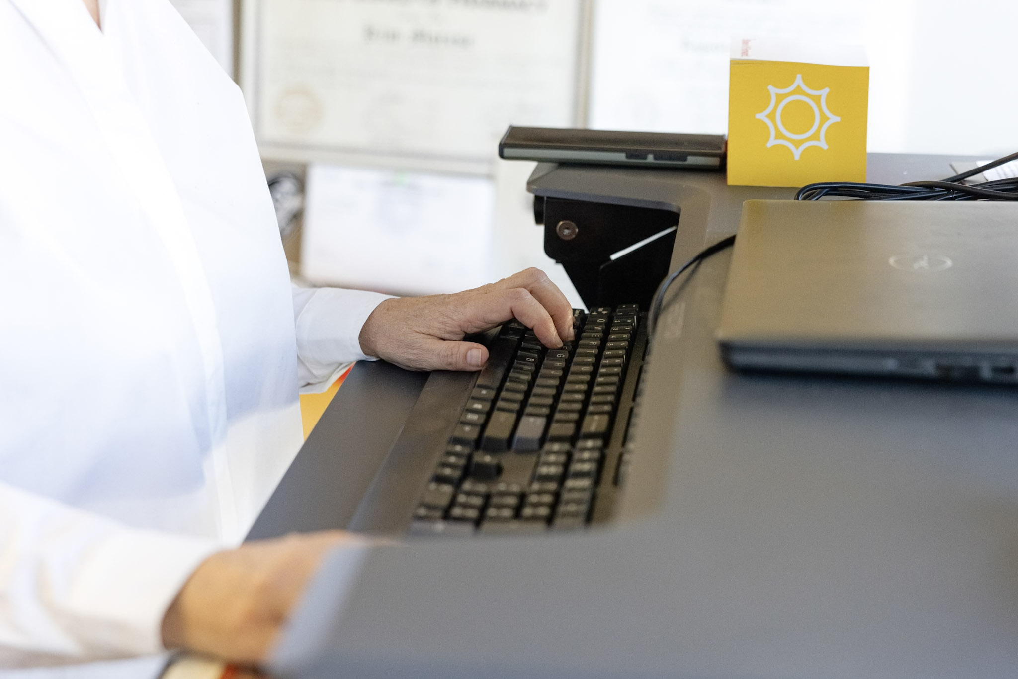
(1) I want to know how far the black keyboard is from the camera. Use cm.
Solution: 97.7 cm.
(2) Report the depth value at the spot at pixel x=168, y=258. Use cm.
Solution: 115.0 cm.
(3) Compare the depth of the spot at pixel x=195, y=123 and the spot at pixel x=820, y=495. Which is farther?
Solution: The spot at pixel x=195, y=123.
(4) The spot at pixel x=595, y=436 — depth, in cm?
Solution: 96.3 cm.
